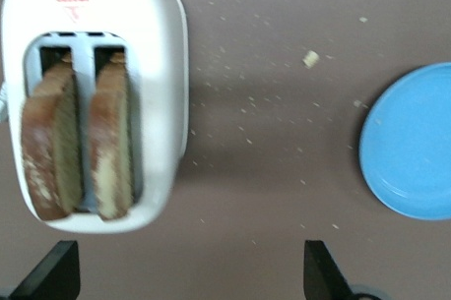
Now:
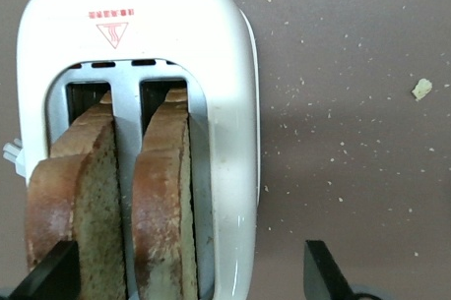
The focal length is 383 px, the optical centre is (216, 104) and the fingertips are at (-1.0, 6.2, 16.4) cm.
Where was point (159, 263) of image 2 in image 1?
[105, 158]
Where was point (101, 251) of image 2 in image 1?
[66, 159]
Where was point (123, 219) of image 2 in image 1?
[81, 142]
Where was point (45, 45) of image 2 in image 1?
[24, 18]
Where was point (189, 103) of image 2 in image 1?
[127, 64]
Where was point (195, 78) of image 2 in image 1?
[131, 48]
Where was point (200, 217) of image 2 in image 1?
[134, 141]
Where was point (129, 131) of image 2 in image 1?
[85, 81]
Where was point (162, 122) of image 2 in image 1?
[108, 75]
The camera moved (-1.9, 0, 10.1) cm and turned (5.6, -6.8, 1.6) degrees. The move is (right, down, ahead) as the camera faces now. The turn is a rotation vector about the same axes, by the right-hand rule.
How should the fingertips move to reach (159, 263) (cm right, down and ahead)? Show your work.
In image 1: (105, 158)
Lens distortion: small
Without the rotation = (105, 158) rotated by (-5.6, 6.8, -1.6) degrees = (153, 197)
Disparity in y = 197 - 263 = -66 px
Pixels from centre = 197 - 104 = 93 px
Depth = (focal length · move down - pixels from centre · move ahead) / disparity = (383 · 0 - 93 · 10.1) / (-66) = (0 - 939.3) / (-66) = -939.3 / (-66) = 14.2 cm
Right of the camera = (x - centre x) · depth / focal length = (159 - 216) · 14.2 / 383 = -2.1 cm
Down from the camera = (y - centre y) · depth / focal length = (263 - 104) · 14.2 / 383 = 5.9 cm
From the fingertips = (right, down, depth) - fingertips = (-2.1, 5.9, 14.2) - (-1.0, 6.2, 16.4) = (-1.1, -0.3, -2.2) cm
Would closing now pinch that exact spot? yes
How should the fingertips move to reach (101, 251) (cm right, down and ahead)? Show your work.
In image 1: (66, 159)
Lens distortion: small
Without the rotation = (66, 159) rotated by (-5.6, 6.8, -1.6) degrees = (116, 199)
Disparity in y = 199 - 251 = -52 px
Pixels from centre = 199 - 104 = 95 px
Depth = (focal length · move down - pixels from centre · move ahead) / disparity = (383 · 0 - 95 · 10.1) / (-52) = (0 - 959.5) / (-52) = -959.5 / (-52) = 18.5 cm
Right of the camera = (x - centre x) · depth / focal length = (101 - 216) · 18.5 / 383 = -5.6 cm
Down from the camera = (y - centre y) · depth / focal length = (251 - 104) · 18.5 / 383 = 7.1 cm
From the fingertips = (right, down, depth) - fingertips = (-5.6, 7.1, 18.5) - (-1.0, 6.2, 16.4) = (-4.6, 0.9, 2.1) cm
Would closing now pinch that exact spot? no
